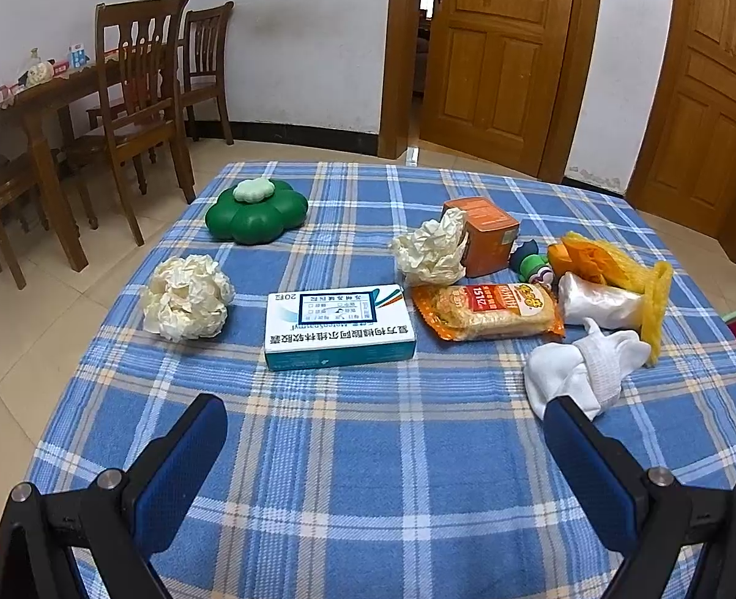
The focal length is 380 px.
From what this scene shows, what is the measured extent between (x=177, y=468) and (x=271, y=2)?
2261mm

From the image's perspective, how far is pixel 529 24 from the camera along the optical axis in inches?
55.79

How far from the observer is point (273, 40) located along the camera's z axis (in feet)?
5.545

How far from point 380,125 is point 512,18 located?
95.4 cm

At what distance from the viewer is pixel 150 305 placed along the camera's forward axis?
227mm

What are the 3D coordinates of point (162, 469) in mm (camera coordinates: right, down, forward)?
(-47, 38, 70)

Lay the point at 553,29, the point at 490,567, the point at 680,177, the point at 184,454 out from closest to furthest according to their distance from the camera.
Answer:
the point at 184,454, the point at 490,567, the point at 553,29, the point at 680,177

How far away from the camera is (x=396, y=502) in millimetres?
163

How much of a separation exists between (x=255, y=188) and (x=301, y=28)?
187.3 cm

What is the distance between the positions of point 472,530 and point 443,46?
7.468 ft

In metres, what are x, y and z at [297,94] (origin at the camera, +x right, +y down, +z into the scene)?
(-0.411, -1.150, 1.881)

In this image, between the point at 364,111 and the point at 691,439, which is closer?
the point at 691,439

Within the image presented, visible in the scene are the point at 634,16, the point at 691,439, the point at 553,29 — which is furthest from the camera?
the point at 553,29

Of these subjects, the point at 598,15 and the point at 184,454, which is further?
the point at 598,15

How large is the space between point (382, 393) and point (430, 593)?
0.115 m

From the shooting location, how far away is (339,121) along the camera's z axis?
6.302 ft

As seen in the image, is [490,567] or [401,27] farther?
[401,27]

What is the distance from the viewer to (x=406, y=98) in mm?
1828

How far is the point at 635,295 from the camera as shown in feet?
0.771

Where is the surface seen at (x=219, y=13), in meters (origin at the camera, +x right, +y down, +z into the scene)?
(-0.891, -1.636, 1.586)

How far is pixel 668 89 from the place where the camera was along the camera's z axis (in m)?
1.137

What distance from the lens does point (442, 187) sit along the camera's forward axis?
42.1 centimetres

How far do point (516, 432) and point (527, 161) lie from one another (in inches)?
80.56
